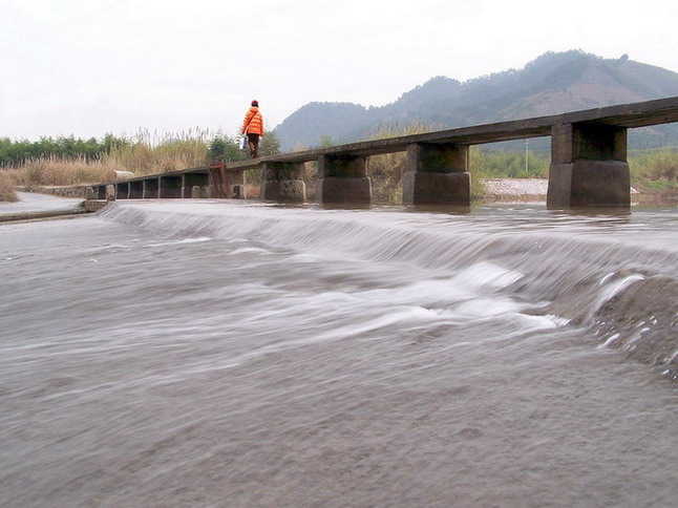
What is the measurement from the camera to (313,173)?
715 inches

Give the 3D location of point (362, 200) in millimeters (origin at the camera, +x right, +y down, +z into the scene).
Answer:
(392, -879, 11273)

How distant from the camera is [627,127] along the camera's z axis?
6.77m

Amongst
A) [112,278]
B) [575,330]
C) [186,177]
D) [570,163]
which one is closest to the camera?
[575,330]

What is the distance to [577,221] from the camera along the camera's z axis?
4016mm

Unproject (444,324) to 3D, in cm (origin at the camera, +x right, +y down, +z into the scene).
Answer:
(33, 22, 210)

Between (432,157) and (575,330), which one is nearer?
(575,330)

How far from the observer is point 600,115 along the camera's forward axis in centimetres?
599

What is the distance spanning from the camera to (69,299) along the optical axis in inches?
118

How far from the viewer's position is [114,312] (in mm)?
2645

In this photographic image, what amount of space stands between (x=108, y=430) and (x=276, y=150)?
23.9 m

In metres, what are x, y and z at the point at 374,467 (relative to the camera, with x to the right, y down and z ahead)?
(0.05, 0.33, 1.05)

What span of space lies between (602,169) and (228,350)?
563cm

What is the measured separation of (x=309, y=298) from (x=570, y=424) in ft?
5.28

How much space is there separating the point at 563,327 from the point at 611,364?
386 millimetres

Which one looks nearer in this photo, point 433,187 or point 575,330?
point 575,330

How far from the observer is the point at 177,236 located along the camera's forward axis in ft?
20.7

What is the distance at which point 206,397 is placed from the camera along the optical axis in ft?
4.84

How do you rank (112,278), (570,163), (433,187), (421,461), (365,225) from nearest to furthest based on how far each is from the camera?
(421,461) → (112,278) → (365,225) → (570,163) → (433,187)

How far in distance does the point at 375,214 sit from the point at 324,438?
15.5 ft

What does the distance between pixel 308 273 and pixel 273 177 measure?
401 inches

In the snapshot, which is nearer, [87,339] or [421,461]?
[421,461]

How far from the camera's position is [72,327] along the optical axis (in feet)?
7.81
